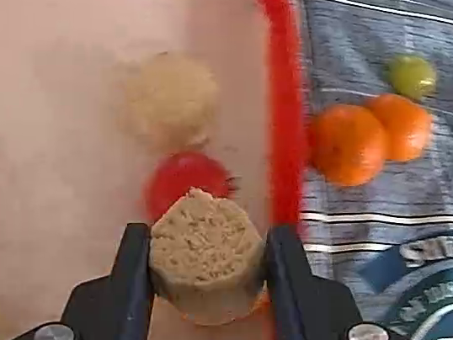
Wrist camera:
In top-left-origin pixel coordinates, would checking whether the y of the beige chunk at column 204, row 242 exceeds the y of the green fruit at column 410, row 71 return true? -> yes
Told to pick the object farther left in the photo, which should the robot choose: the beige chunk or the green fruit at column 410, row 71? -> the beige chunk
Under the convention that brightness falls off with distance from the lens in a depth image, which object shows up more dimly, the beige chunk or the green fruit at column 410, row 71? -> the green fruit
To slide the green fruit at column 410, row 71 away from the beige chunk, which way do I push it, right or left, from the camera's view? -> right
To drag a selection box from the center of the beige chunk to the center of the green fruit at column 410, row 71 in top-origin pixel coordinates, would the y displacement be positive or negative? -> negative
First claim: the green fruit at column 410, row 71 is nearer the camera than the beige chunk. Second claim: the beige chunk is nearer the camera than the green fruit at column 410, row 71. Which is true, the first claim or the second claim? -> the second claim
